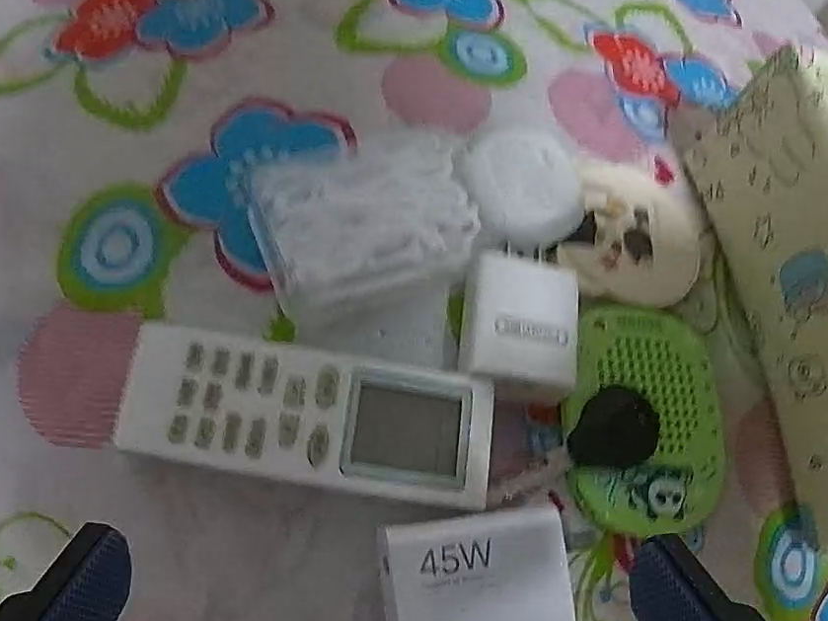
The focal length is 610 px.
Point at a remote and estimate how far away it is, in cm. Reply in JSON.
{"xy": [307, 415], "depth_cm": 18.9}
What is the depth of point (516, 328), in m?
0.204
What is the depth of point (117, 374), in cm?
20.4
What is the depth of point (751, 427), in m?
0.231
